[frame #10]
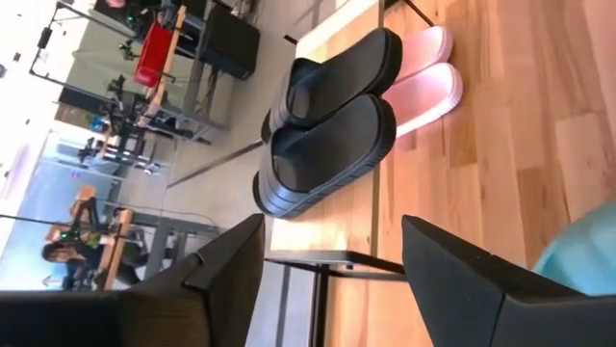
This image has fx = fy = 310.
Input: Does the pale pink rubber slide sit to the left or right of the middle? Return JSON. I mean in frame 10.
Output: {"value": "right"}
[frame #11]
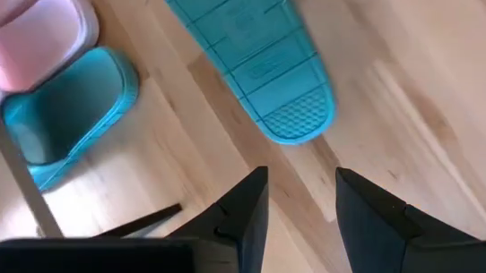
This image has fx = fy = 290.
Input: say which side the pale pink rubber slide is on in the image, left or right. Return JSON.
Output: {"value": "left"}
